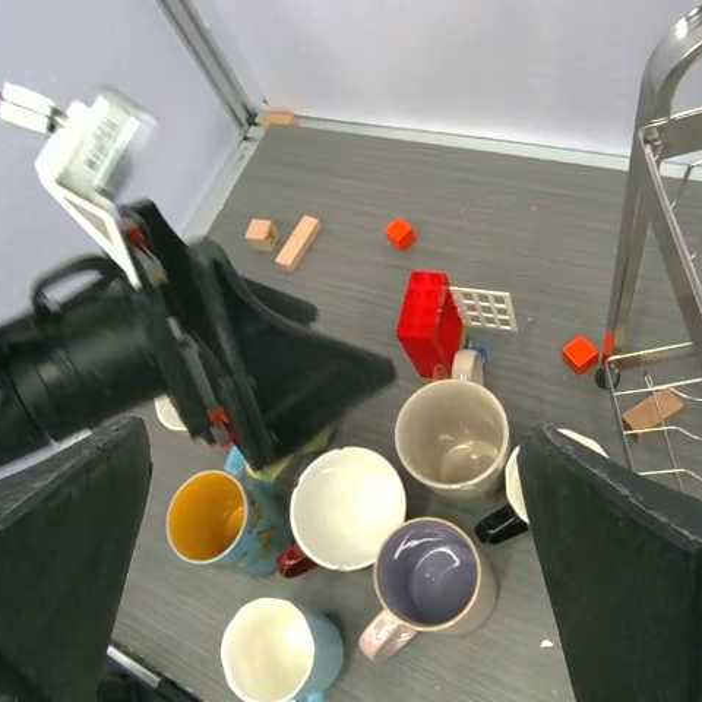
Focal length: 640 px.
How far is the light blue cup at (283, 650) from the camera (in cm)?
56.6
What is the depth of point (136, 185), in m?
0.880
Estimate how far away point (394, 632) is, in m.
0.509
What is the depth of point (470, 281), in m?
0.730
